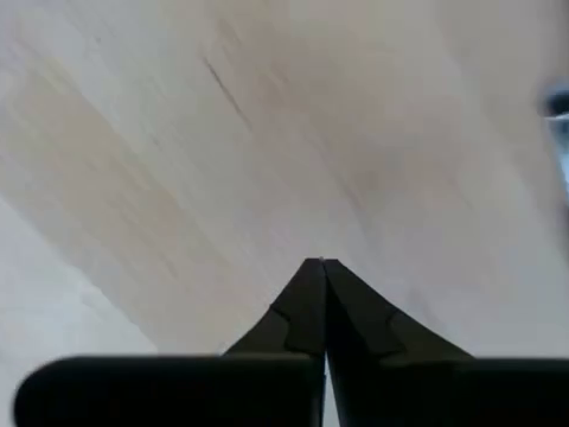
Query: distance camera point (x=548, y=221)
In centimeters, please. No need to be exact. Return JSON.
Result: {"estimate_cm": 12}
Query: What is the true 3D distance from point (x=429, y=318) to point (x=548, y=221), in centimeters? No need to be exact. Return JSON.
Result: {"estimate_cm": 5}
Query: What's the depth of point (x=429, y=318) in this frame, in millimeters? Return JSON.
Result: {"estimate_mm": 140}
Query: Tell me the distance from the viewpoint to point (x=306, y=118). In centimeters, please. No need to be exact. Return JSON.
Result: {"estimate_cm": 12}
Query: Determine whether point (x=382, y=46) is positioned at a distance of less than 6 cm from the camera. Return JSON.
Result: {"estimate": false}
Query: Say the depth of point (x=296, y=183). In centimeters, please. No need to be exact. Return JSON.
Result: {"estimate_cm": 12}
